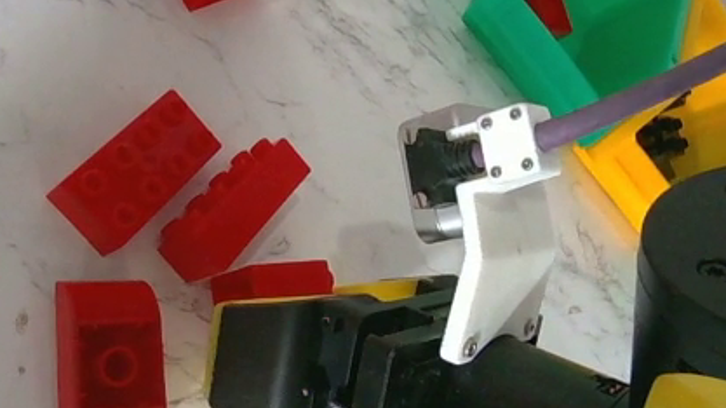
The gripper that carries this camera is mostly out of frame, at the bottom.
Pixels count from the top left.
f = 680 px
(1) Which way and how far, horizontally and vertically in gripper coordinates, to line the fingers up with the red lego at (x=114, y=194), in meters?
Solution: left 0.068, then down 0.050
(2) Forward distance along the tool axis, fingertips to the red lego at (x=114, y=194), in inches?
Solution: 5.7
